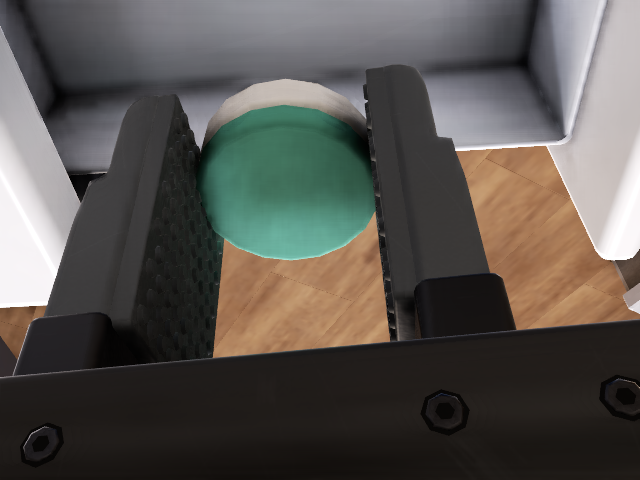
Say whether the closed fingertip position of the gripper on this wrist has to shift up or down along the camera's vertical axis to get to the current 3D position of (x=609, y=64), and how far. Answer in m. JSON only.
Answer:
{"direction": "up", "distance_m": 0.036}

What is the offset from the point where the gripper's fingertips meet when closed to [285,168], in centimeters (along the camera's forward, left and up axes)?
(-1.2, 0.0, -0.5)

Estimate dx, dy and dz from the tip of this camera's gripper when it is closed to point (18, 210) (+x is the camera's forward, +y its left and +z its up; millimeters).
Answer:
(51, 82, -10)

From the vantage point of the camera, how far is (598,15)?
189 millimetres

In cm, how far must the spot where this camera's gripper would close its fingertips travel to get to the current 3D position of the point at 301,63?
14.1

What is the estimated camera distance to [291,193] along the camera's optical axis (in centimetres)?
12.3

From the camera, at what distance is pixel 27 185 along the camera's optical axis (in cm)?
17.8

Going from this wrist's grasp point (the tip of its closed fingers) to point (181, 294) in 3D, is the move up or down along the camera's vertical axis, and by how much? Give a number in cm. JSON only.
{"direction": "down", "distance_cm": 2.8}

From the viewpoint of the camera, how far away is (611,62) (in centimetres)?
18.7

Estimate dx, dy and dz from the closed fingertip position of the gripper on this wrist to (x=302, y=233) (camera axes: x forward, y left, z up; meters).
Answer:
(0.001, -0.003, -0.017)

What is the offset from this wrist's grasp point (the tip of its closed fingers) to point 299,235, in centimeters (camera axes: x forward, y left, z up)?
(0.1, -0.3, -1.7)

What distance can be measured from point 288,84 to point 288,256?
3.8cm

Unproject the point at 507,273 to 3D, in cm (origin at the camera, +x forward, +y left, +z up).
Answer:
(144.7, -44.5, -7.9)

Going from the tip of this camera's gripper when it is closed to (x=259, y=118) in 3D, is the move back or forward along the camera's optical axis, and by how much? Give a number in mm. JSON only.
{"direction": "back", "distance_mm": 18}

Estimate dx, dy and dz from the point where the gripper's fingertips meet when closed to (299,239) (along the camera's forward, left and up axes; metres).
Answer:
(0.002, -0.003, -0.018)

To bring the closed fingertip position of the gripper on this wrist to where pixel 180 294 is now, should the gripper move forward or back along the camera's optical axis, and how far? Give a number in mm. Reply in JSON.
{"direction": "back", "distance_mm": 24}

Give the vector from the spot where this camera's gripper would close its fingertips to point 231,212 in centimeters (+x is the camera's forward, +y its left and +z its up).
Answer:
(-0.4, 1.1, -1.3)

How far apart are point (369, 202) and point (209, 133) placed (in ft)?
0.115

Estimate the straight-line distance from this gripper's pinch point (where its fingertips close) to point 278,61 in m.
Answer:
0.141

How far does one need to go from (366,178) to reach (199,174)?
0.108ft
